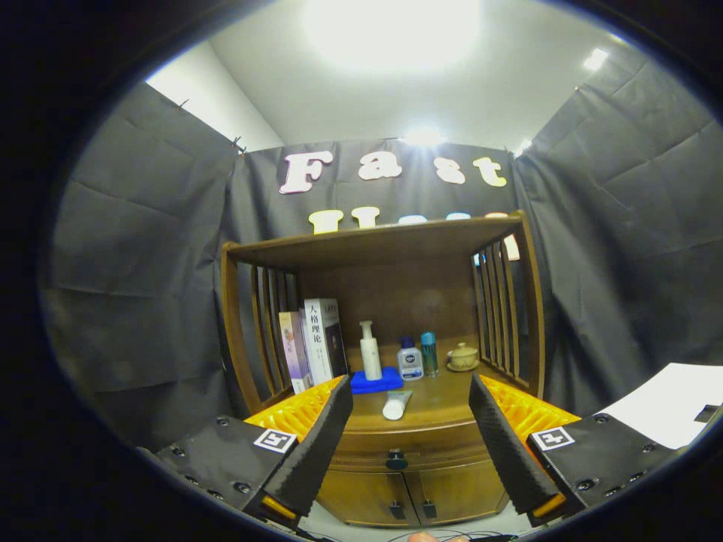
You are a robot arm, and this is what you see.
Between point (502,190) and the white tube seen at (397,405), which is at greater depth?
point (502,190)
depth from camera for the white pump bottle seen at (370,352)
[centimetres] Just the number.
58.3
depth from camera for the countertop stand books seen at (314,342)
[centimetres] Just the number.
50.1
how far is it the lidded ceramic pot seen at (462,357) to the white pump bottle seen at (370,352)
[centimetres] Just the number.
23.4
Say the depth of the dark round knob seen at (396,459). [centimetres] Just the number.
30.6
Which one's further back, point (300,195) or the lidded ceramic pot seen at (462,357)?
point (300,195)
